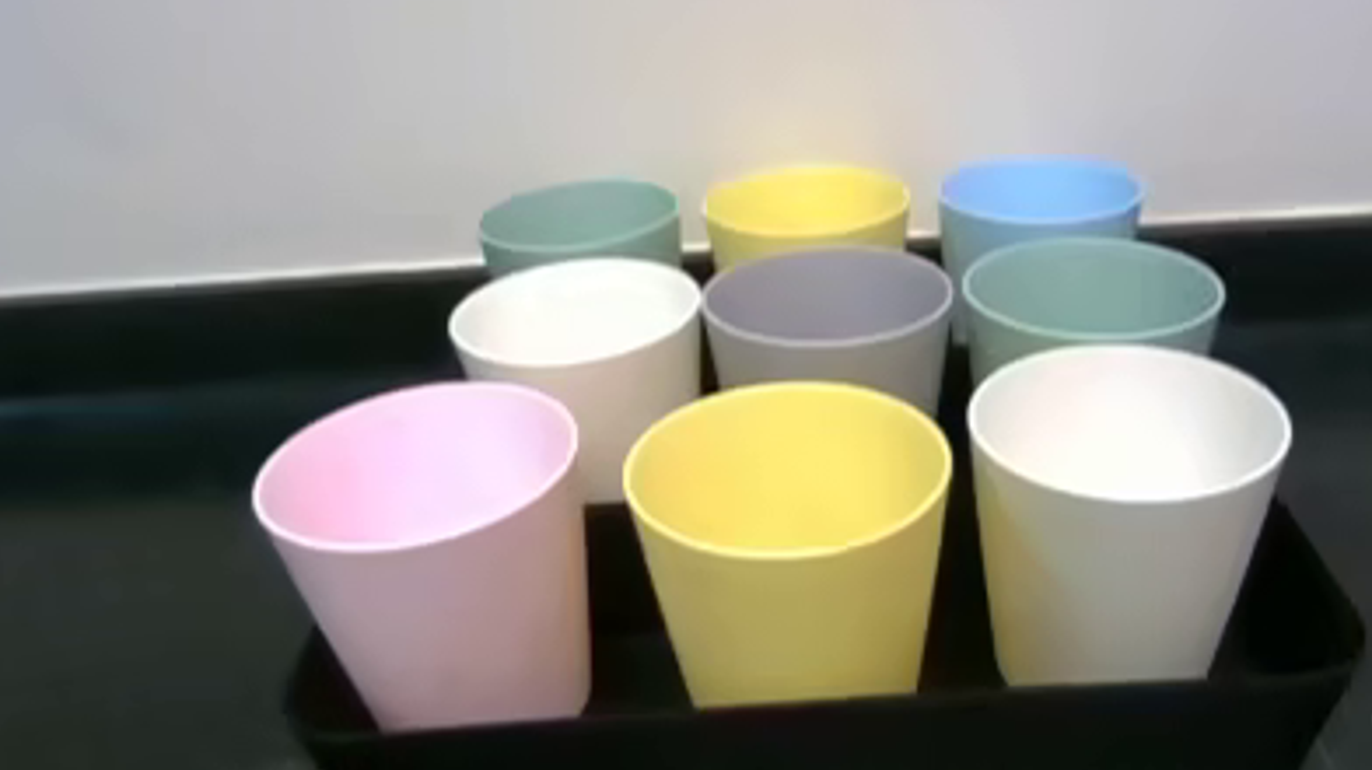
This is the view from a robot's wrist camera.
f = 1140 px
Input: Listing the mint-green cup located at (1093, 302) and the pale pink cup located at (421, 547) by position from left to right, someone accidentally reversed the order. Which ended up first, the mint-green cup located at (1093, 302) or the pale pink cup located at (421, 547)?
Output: the mint-green cup
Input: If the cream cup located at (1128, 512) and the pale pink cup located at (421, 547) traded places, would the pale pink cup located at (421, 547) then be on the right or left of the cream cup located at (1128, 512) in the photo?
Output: right
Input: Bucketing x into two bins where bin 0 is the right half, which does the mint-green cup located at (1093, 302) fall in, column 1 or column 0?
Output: column 0
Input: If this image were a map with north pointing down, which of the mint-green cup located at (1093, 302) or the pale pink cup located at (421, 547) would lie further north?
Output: the pale pink cup
